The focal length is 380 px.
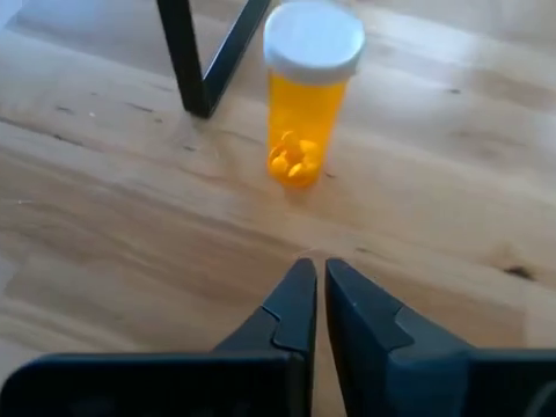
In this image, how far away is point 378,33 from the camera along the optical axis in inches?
7.54

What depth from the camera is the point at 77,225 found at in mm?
134

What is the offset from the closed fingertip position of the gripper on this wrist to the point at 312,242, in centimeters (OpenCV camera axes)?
(-0.1, -0.6, 2.7)

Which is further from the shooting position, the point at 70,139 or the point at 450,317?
the point at 70,139

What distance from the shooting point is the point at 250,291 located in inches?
4.98

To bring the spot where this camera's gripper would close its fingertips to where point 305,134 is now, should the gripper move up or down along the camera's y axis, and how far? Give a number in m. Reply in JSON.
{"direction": "up", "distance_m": 0.041}

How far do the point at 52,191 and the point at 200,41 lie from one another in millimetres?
96

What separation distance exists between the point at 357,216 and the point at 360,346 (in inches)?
2.96

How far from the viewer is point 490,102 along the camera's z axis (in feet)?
0.571

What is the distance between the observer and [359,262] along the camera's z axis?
0.437 ft

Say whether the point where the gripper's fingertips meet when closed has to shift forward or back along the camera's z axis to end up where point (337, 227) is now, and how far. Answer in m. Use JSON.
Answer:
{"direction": "forward", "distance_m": 0.030}

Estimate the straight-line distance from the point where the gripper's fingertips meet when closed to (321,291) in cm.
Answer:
1.2

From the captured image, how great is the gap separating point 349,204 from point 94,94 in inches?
4.61

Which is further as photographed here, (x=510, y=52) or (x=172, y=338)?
(x=510, y=52)

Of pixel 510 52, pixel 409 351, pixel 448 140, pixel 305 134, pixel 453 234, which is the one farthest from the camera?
pixel 510 52

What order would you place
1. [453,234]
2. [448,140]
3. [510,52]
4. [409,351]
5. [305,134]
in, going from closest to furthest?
[409,351]
[305,134]
[453,234]
[448,140]
[510,52]

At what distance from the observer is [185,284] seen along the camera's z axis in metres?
0.126

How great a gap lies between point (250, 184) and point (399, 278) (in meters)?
0.065

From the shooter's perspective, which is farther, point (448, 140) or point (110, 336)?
point (448, 140)

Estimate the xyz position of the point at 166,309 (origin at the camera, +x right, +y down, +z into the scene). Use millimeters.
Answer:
(-36, 33, 122)

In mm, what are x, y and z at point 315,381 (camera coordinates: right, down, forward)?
(12, 53, 114)

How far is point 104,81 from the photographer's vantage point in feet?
0.541

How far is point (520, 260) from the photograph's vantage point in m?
0.138

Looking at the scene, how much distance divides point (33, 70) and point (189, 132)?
0.254ft

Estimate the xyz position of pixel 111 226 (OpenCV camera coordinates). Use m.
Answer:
(-0.059, 0.006, 0.134)

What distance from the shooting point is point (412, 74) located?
7.04 inches

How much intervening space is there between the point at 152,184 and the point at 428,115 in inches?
4.83
